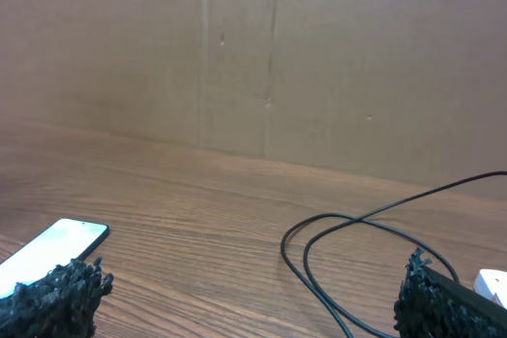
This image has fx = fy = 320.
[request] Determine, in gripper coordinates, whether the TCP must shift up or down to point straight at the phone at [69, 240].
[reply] Down.
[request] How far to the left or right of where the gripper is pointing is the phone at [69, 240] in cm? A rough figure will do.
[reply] 23 centimetres left.
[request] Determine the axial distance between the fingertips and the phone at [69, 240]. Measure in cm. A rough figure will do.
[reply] 23 centimetres.
